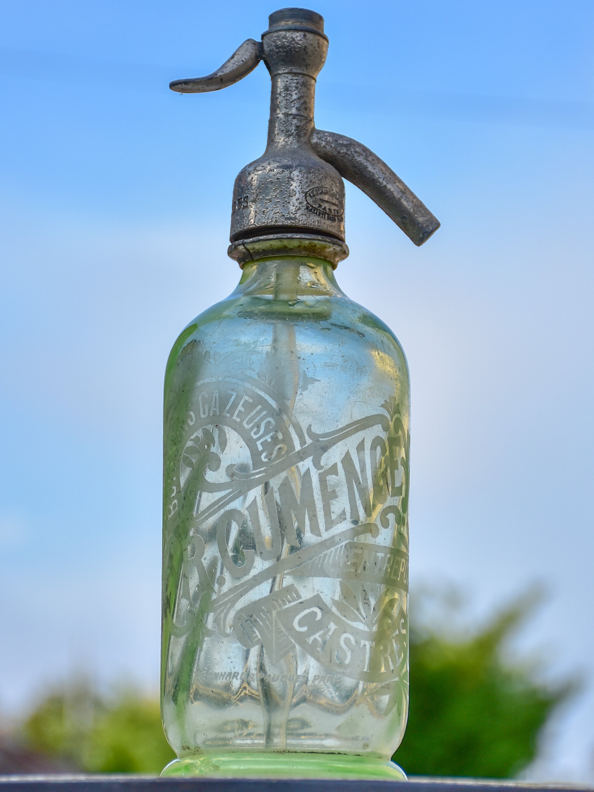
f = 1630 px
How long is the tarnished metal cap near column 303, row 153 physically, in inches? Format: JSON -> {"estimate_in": 4.1}
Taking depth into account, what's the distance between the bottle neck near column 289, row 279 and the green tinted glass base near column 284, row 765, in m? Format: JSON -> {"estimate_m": 0.197}
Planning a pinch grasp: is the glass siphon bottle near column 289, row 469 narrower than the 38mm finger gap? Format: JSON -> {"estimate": false}
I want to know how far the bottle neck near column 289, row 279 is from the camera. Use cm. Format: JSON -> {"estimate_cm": 66.9}
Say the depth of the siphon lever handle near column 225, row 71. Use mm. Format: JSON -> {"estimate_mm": 683}
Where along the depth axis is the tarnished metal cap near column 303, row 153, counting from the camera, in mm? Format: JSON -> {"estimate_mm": 667}
